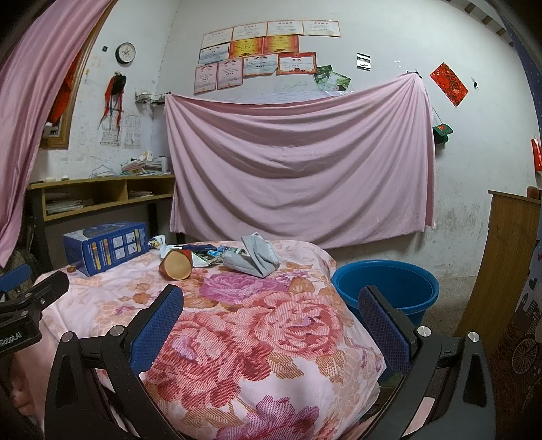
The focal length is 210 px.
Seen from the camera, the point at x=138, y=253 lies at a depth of 40 centimeters.
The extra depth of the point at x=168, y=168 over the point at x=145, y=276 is 102 centimeters.
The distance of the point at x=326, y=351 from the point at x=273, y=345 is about 5 centimeters.
